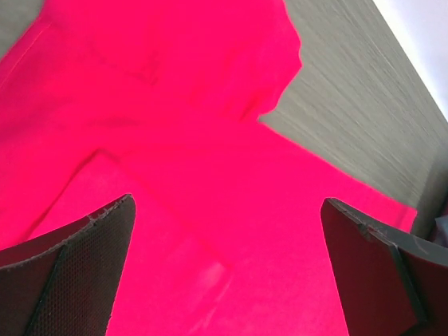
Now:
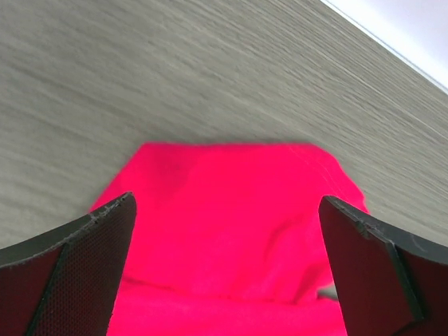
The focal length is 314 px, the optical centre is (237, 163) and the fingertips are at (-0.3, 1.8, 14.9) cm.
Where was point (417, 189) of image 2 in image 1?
[338, 62]
